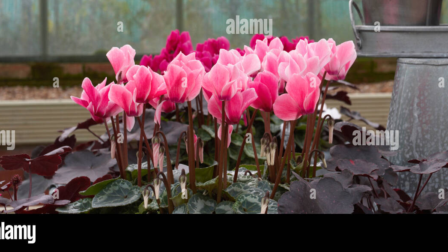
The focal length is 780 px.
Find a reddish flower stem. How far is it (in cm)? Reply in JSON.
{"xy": [191, 149], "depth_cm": 90.0}
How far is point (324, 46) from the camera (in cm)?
91.1
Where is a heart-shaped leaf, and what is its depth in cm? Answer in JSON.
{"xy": [84, 166], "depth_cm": 114.8}
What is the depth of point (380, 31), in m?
1.250
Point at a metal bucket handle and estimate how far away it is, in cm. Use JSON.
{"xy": [353, 23], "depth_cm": 127.9}
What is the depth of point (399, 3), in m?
1.258
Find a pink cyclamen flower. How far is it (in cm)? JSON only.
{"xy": [97, 100], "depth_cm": 91.7}
